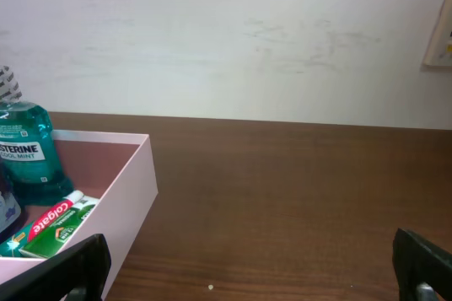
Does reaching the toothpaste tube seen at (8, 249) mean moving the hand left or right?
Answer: left
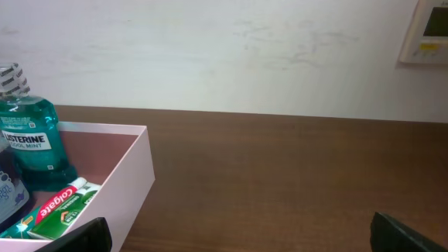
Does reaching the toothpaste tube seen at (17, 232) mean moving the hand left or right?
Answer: left
